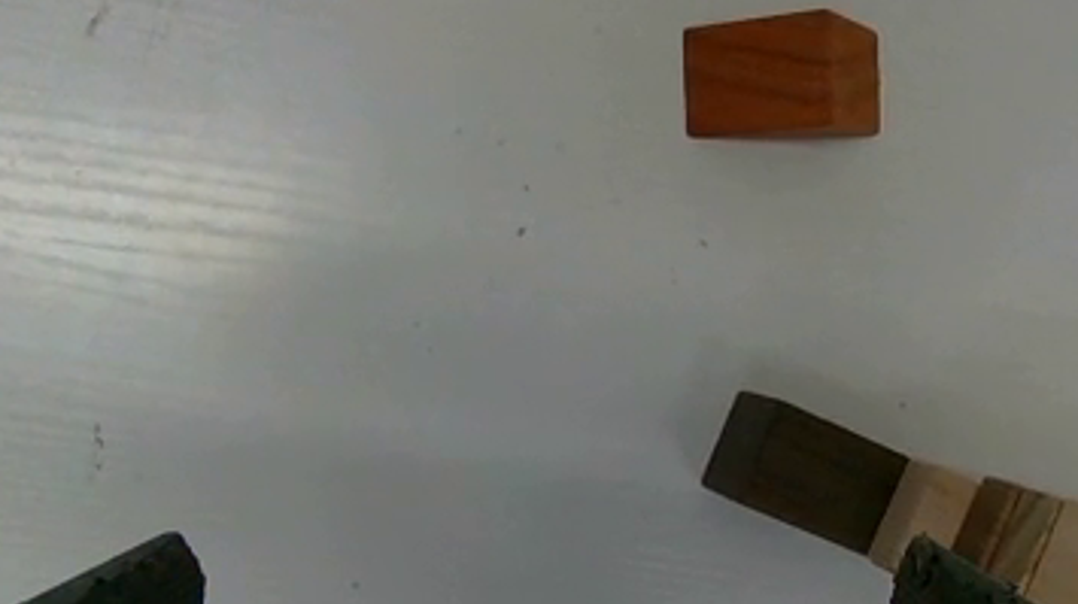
Give an estimate of the overall length of the reddish-brown block located at (778, 74). (Unit: mm) No need to be exact. Digits only.
Answer:
55
Looking at the picture, what's the actual width of the reddish-brown block located at (778, 74), in mm? No need to be exact. Digits only.
Answer:
31
